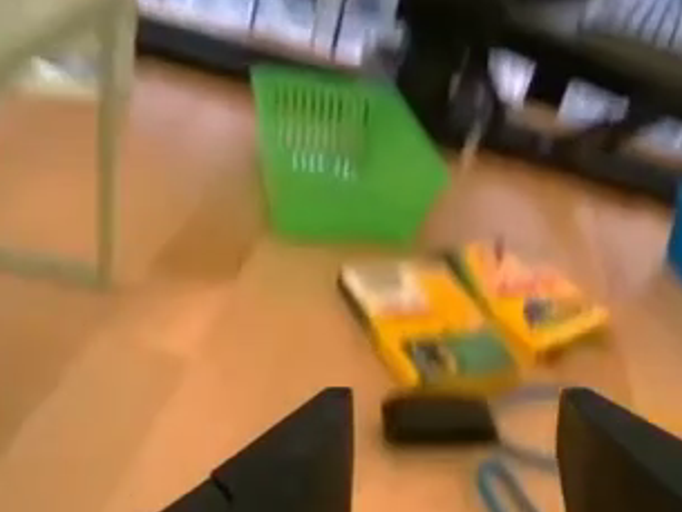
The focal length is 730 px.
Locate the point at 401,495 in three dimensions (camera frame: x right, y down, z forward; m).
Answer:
(0.026, 0.103, 0.306)

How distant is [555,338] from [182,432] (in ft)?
0.711

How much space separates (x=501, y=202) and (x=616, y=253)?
3.78 inches

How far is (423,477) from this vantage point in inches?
12.49

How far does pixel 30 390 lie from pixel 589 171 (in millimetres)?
509

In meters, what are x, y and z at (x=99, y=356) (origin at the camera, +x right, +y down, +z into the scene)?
(-0.111, 0.047, 0.340)

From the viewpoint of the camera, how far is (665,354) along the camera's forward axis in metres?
0.440

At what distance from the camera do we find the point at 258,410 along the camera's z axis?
0.331m

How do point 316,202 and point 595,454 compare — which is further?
point 316,202

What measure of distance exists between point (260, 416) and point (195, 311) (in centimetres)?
7.9

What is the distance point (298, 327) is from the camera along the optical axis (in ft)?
1.271

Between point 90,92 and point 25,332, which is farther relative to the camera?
point 90,92

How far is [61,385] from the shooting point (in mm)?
321

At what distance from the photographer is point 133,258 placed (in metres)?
0.409

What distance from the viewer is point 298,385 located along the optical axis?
0.351 m

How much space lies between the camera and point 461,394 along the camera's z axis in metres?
0.347

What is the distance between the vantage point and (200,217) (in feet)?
1.499

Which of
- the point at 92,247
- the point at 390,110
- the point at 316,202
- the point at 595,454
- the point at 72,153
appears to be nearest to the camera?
the point at 595,454

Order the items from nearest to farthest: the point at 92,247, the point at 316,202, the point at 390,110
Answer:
1. the point at 92,247
2. the point at 316,202
3. the point at 390,110

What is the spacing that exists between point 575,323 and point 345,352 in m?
0.147

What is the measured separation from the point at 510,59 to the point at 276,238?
0.355m

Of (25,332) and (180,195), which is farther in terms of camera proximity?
(180,195)

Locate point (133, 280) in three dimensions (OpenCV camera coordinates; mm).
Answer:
(-110, 13, 392)
